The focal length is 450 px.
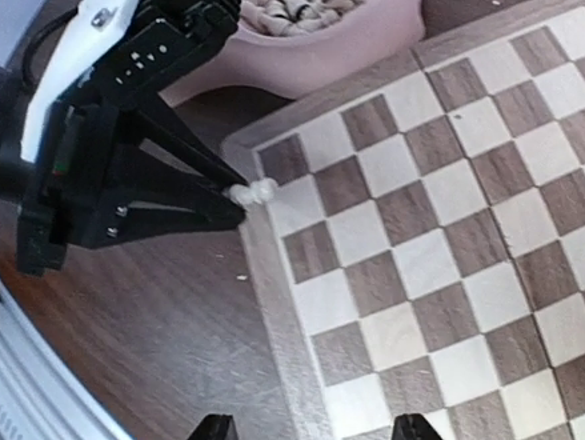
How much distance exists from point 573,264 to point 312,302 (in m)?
0.145

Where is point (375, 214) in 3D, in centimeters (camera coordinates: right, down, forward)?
(4.6, -0.3, 25.2)

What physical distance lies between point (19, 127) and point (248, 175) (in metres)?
0.158

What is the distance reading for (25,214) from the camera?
14.1cm

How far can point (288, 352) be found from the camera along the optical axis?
0.253m

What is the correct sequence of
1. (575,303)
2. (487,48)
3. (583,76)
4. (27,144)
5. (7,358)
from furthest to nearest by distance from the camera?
(7,358), (487,48), (583,76), (575,303), (27,144)

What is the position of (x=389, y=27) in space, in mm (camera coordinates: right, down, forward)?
(63, -124, 270)

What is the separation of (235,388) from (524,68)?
10.71 inches

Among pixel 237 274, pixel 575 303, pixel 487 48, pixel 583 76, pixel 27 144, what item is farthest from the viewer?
pixel 237 274

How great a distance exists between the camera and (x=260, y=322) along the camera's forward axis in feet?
0.951

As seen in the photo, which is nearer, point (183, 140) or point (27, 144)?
point (27, 144)

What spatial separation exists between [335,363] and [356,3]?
0.803 feet

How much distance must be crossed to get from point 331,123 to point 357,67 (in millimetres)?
44

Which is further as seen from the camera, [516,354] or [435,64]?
[435,64]

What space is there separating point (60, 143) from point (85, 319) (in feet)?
0.798

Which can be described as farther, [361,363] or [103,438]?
[103,438]

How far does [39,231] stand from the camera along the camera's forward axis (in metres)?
0.148

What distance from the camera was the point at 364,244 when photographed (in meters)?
0.250

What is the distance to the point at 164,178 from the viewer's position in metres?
0.182

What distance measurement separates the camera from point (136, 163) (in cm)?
17.2

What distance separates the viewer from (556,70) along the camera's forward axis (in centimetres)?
22.7

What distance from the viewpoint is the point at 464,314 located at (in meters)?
0.220

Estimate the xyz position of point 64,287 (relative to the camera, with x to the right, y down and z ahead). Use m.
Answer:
(-0.205, 0.062, 0.370)
